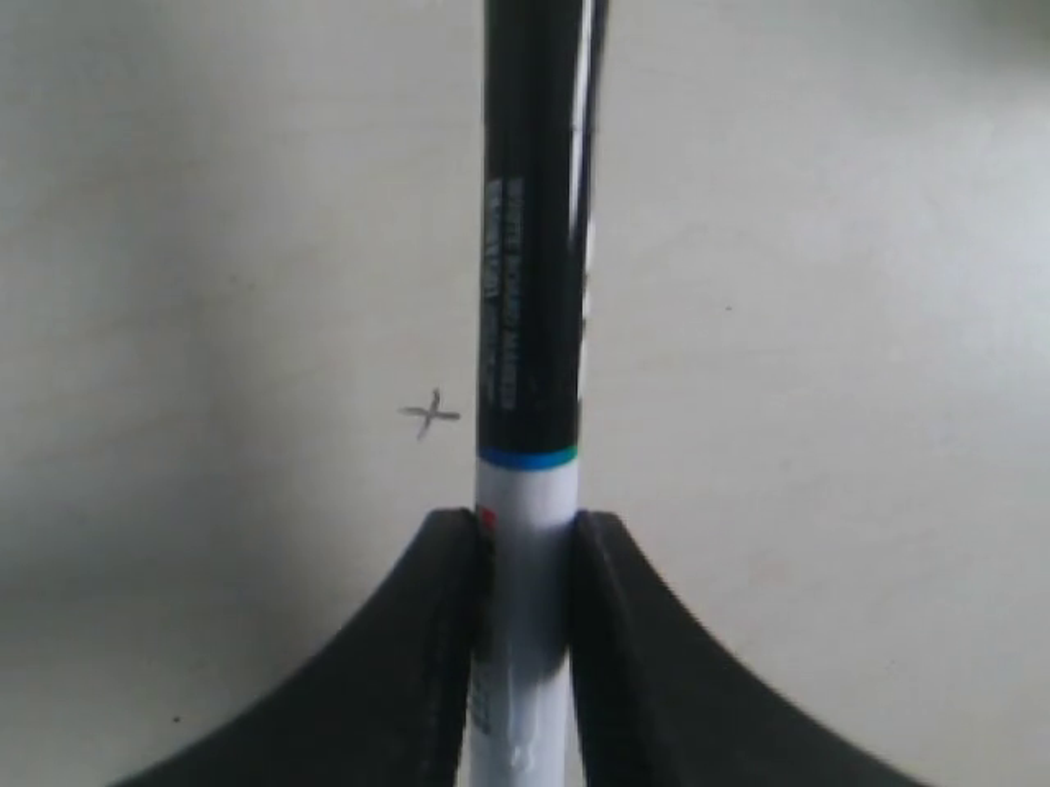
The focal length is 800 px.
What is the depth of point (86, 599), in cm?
12.8
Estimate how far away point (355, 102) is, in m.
0.124
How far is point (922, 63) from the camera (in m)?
0.151
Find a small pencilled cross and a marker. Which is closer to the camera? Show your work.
Small pencilled cross: pixel (432, 413), depth ≈ 13.7 cm
Marker: pixel (542, 41), depth ≈ 9.3 cm
Compare the depths: 9.3 < 13.7
Closer: marker
